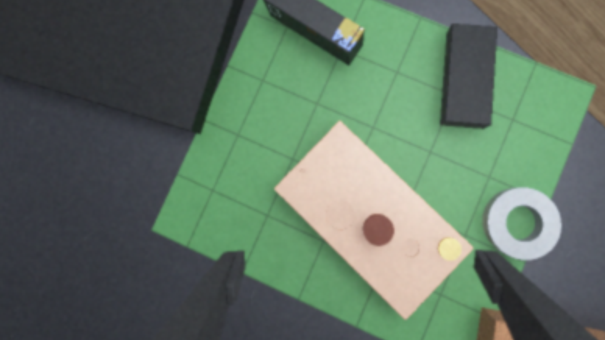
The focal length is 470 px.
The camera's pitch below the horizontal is 84 deg.
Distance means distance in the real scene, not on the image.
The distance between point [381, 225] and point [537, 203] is 5.6 inches.
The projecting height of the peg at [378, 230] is 0.7 inches.
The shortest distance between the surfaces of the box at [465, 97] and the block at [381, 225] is 2.5 inches.
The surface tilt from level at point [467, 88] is 0 deg.
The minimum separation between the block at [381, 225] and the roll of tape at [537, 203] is 0.8 inches.
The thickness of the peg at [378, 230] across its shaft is 1.0 inches.
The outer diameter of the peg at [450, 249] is 0.7 inches.
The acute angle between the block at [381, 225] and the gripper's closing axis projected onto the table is 44 deg.
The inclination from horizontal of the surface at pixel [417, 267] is 0 deg.
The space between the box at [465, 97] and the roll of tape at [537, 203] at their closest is 2.3 inches.
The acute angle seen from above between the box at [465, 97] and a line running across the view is 84 deg.
